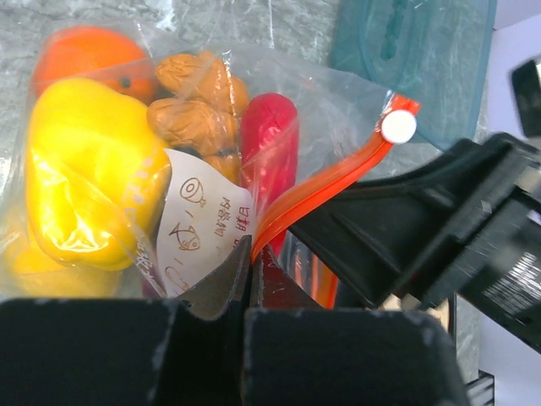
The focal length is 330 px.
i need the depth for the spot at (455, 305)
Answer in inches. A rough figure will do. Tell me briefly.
Somewhere near 21 inches.
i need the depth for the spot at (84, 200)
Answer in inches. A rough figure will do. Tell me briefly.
Somewhere near 7 inches.
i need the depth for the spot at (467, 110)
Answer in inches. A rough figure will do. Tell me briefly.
Somewhere near 24 inches.
